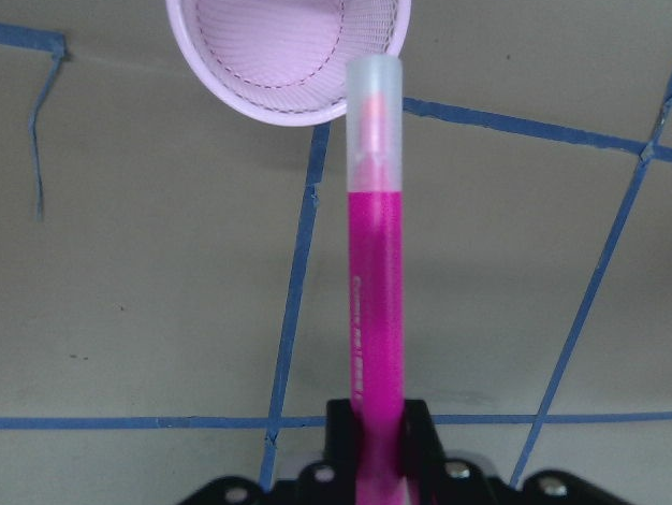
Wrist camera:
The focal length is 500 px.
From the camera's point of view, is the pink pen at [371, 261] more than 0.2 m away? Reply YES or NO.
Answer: NO
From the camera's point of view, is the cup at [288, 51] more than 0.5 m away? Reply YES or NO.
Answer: NO
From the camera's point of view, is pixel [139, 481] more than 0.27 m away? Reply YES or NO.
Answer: YES
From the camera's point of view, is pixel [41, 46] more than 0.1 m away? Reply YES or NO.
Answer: YES
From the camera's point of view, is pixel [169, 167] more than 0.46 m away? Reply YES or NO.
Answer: NO
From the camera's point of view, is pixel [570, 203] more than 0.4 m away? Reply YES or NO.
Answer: NO
